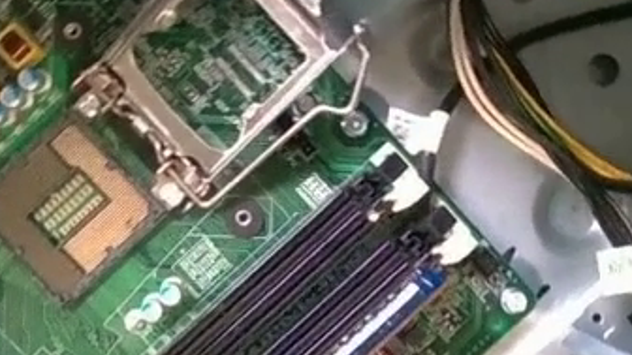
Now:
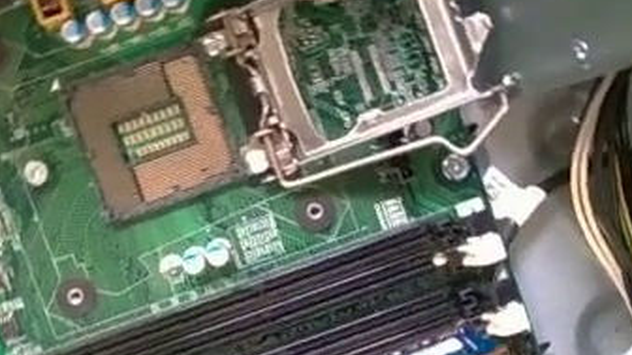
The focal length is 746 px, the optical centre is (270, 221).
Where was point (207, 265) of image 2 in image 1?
[165, 308]
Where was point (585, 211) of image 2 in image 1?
[492, 113]
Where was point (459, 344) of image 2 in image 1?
[416, 287]
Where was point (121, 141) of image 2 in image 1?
[43, 228]
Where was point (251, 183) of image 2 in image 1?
[174, 216]
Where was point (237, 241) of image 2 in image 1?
[185, 274]
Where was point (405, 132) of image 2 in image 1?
[293, 112]
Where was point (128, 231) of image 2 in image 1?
[84, 306]
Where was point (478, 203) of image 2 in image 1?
[389, 148]
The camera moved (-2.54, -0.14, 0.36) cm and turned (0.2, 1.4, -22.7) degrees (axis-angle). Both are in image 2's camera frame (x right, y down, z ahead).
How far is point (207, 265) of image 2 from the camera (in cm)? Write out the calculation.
Same point in image 1: (165, 308)
Lens distortion: small
With the camera's turn undone = (165, 308) rotated by (-0.2, -1.4, 22.7) degrees = (121, 260)
Shift in x = 121 − 207 = -86 px
Pixels from centre = 121 − 270 = -149 px
Depth = (focal length × move right − pixels from centre × move ahead) / shift = (746 × (-2.54) − (-149) × 0.36) / (-86) = (-1894.84 − (-53.64)) / (-86) = -1841.2 / (-86) = 21.4 cm
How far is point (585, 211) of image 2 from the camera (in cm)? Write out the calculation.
Same point in image 1: (492, 113)
Lens distortion: small
With the camera's turn undone = (492, 113) rotated by (-0.2, -1.4, 22.7) degrees = (496, 206)
Shift in x = 496 − 585 = -89 px
Pixels from centre = 496 − 270 = 226 px
Depth = (focal length × move right − pixels from centre × move ahead) / shift = (746 × (-2.54) − 226 × 0.36) / (-89) = (-1894.84 − 81.36) / (-89) = -1976.2 / (-89) = 22.2 cm
